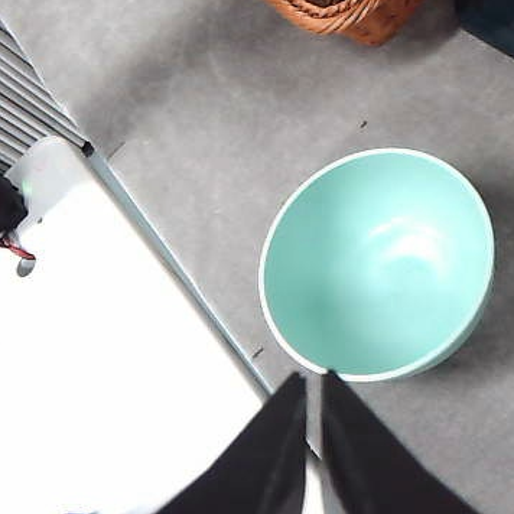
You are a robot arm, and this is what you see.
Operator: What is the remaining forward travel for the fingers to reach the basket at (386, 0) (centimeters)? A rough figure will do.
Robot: 30 cm
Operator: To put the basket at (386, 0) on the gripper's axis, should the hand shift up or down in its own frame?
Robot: Up
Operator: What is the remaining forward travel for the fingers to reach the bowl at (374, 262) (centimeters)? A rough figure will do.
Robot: 24 cm
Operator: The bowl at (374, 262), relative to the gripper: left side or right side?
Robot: Right
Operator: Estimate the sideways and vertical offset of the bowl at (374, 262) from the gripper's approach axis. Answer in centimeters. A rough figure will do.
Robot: Right by 4 cm, down by 8 cm
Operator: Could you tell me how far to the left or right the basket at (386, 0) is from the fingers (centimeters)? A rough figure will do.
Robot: Right by 4 cm
